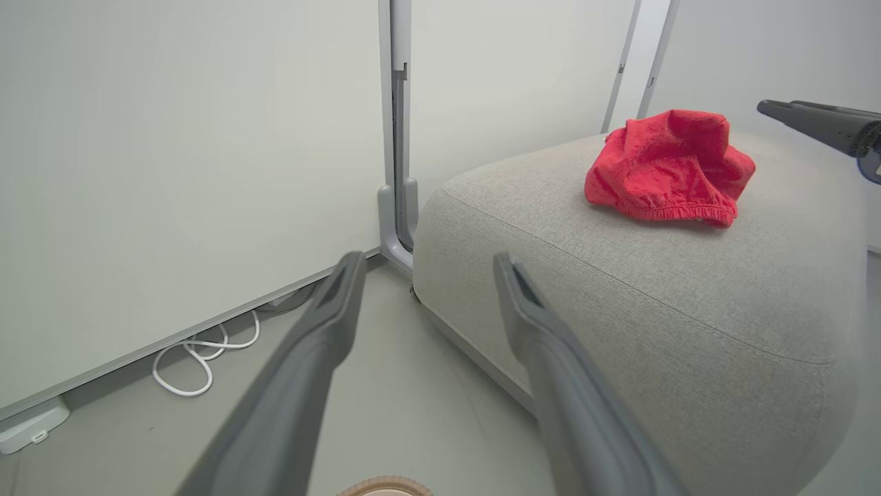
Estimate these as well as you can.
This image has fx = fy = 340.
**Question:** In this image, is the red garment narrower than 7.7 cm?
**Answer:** Nope.

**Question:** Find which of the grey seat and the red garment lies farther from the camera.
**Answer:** The red garment is further away.

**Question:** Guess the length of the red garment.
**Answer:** close to 17.7 cm

